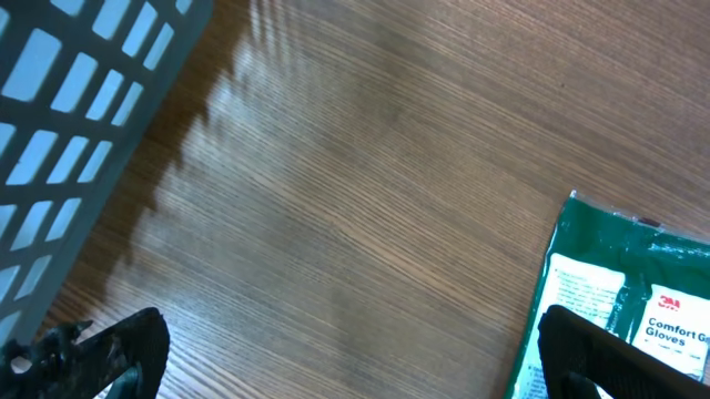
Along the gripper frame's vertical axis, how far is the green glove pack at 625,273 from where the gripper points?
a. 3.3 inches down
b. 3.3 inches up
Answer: a.
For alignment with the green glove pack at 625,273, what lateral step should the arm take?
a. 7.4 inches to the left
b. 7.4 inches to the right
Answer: b.
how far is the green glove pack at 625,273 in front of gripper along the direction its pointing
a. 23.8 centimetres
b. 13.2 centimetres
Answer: b.
